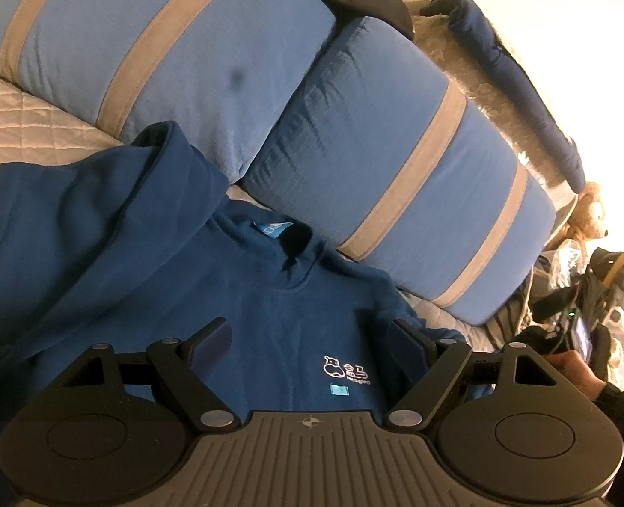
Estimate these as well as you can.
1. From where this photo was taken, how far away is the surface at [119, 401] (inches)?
Approx. 2.4 in.
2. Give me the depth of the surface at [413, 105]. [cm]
Approx. 36.2 cm.
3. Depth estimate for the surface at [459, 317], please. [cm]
Approx. 53.6 cm.
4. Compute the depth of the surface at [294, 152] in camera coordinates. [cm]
Approx. 36.6 cm.
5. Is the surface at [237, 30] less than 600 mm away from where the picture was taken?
Yep.
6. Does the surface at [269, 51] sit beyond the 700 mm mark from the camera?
Nope.
